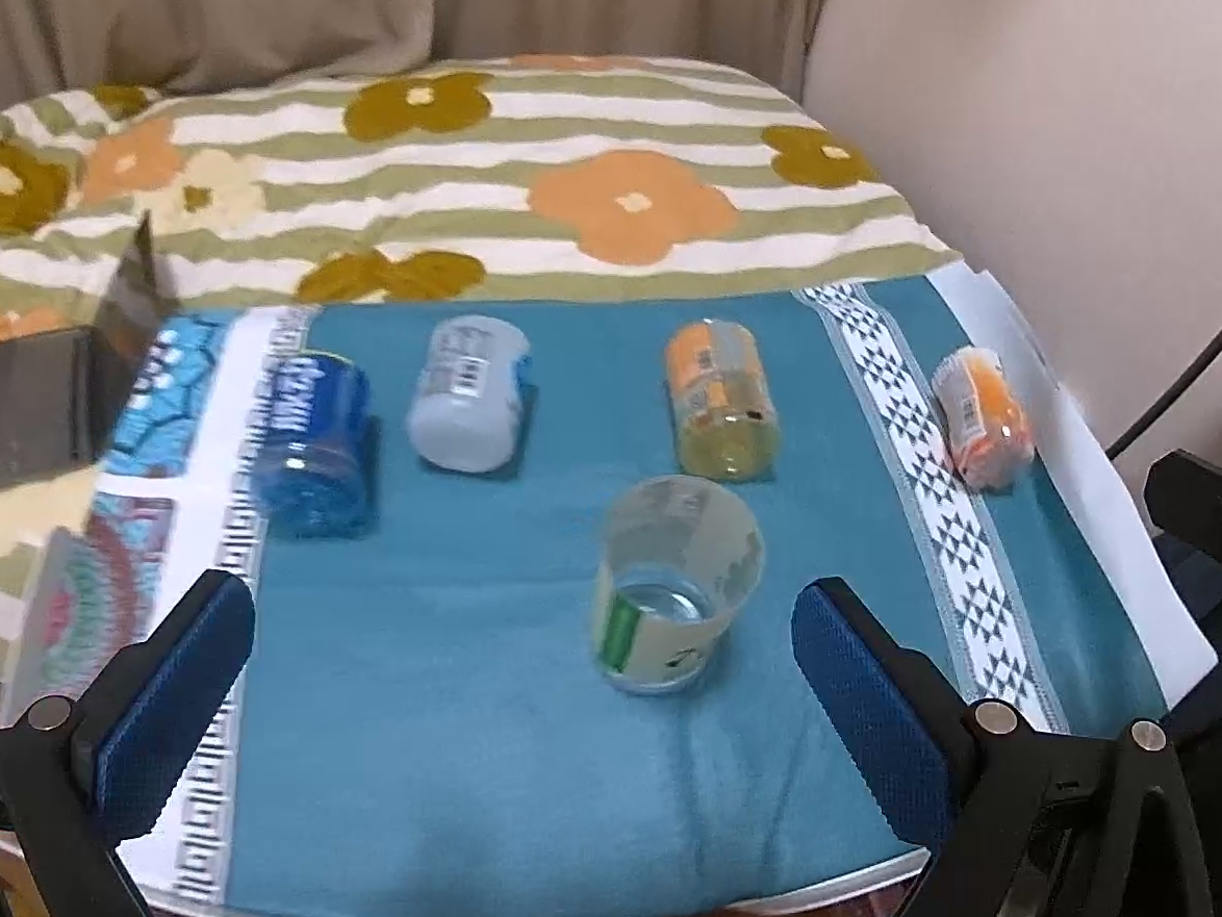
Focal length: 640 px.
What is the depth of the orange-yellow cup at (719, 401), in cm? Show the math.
Real size ≈ 5.6 cm
Edges: (672, 407), (769, 395)
Apparent size = √((769 − 672)² + (407 − 395)²) = 98 px
Depth = focal length × real size ÷ apparent size = 640 × 5.6 ÷ 98 = 36.6 cm
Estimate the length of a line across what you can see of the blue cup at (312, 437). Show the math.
Real size ≈ 10.5 cm
Edges: (312, 351), (314, 539)
Apparent size = √((314 − 312)² + (539 − 351)²) = 188 px
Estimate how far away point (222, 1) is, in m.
1.070
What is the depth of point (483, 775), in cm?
26.1
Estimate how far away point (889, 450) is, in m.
0.380
